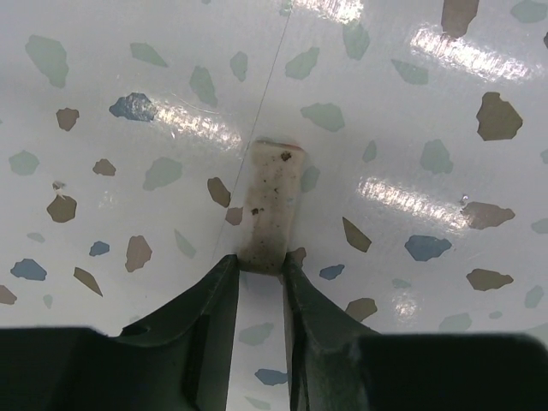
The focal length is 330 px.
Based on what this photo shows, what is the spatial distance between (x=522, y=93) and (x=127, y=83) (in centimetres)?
15.0

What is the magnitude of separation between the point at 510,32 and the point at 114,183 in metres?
0.164

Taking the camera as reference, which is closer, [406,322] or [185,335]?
[185,335]

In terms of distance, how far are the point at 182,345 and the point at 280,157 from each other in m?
0.081

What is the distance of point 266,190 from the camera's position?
0.130 meters

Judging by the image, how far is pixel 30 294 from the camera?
17.0cm

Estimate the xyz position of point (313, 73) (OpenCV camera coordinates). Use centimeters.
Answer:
(1.3, -5.1, 12.5)

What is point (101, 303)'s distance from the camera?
16.7cm

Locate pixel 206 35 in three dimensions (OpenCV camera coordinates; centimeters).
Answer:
(-2.7, -6.4, 12.3)

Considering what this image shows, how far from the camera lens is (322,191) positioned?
0.457ft

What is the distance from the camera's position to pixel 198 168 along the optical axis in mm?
140

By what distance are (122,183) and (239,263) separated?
0.204ft

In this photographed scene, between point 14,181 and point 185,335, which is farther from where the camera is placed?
point 14,181

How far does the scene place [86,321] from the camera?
17.2cm

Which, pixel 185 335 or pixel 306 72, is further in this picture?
pixel 306 72

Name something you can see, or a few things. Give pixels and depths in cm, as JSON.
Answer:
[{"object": "small beige rectangular eraser stub", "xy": [272, 199], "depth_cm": 13.1}]

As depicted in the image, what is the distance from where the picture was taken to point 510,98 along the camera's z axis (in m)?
0.122

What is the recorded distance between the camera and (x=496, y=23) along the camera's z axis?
11.4 centimetres
